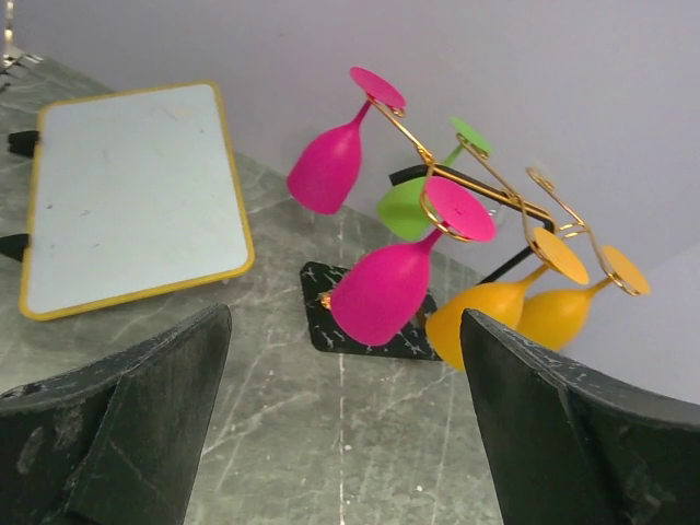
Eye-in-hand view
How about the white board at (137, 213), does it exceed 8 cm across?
yes
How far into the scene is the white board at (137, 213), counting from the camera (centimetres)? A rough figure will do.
43 cm
